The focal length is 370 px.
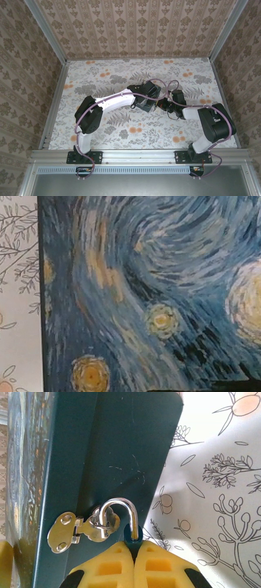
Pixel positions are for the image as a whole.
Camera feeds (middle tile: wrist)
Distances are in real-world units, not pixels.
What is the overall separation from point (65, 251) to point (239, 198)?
53mm

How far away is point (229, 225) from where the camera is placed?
99mm

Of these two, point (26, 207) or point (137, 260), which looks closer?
point (137, 260)

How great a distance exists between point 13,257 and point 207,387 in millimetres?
148

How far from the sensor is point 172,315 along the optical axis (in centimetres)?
10.3

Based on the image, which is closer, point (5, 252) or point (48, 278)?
point (48, 278)

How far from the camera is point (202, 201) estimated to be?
101 mm

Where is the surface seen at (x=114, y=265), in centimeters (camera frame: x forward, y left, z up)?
(10.8, 0.5, 0.8)

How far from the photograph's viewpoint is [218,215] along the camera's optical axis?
0.100m

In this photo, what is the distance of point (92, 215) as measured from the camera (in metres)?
0.111

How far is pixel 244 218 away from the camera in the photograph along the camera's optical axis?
0.097 meters

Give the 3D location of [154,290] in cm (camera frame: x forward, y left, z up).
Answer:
(10.4, -0.7, 0.1)

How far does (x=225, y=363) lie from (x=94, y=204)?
0.059 metres

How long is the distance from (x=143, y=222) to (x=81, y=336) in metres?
0.038

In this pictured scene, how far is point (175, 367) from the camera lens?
102 millimetres

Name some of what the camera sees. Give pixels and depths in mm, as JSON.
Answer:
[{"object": "painted box", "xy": [195, 259], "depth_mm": 101}]

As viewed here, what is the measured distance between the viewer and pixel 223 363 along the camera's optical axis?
0.098 m
